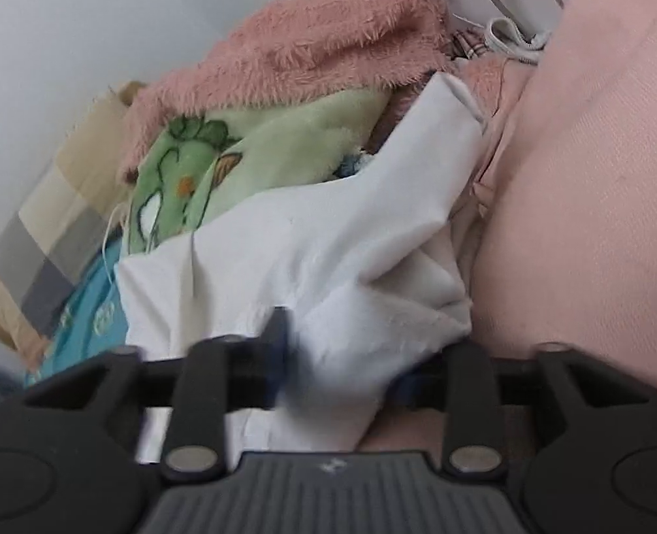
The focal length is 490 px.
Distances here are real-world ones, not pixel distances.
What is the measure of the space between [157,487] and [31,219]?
1.242 m

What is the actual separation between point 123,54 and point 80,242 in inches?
20.94

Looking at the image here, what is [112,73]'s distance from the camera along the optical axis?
1.160 metres

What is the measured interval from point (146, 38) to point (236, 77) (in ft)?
3.223

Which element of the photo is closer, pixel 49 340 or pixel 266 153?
pixel 266 153

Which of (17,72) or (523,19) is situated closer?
(523,19)

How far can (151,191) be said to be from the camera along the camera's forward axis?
444 mm

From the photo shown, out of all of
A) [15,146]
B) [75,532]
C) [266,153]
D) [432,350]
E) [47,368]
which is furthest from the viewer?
[15,146]

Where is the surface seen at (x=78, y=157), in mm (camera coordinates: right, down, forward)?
(-621, -255, 1068)

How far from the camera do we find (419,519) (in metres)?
0.050

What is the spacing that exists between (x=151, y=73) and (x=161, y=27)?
0.132 metres

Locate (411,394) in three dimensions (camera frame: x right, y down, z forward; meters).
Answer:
(0.017, 0.027, 0.099)

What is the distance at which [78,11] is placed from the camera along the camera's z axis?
1.052m

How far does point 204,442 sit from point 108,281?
1.010m

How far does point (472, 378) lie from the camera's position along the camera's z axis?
0.270 ft

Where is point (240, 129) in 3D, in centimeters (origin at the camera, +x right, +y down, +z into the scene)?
(-7.4, -11.3, 38.6)

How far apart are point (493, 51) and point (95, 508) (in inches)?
17.70

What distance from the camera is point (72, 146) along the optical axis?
107.7cm

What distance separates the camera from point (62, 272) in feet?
3.391

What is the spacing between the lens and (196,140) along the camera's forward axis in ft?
1.348

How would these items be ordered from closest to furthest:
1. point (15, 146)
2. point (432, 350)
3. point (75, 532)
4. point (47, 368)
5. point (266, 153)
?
point (75, 532) → point (432, 350) → point (266, 153) → point (47, 368) → point (15, 146)

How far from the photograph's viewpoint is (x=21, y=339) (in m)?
1.061
